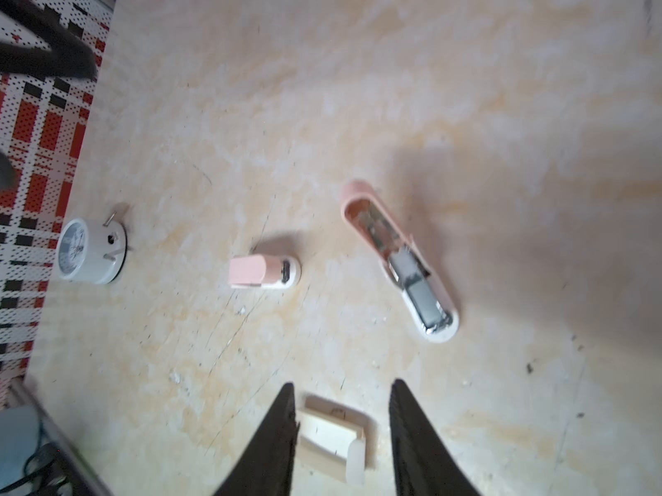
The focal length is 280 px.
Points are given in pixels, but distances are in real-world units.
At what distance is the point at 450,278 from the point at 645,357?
0.323 feet

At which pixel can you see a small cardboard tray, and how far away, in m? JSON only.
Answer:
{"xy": [333, 438], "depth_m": 0.215}

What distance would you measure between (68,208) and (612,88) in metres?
0.746

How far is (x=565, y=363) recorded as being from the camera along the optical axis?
0.496 feet

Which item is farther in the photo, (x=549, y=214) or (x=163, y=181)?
(x=163, y=181)

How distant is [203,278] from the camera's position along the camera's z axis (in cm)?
31.5

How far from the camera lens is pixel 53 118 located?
1.809 ft

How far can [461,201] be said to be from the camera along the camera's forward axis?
0.189 metres

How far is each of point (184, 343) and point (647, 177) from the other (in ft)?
1.308

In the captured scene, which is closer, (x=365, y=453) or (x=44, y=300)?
(x=365, y=453)

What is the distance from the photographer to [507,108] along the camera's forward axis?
0.594 ft

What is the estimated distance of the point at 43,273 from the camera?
0.568 m

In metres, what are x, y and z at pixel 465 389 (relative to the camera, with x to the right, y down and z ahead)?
(0.085, 0.084, 0.174)

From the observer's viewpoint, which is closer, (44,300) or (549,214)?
(549,214)

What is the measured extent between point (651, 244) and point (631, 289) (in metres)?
0.024

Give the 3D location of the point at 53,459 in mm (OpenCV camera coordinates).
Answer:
(-389, 276, 408)

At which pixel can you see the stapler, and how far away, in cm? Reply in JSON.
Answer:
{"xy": [402, 261], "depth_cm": 18.4}

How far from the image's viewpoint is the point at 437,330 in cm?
18.2

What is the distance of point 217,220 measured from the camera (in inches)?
12.39
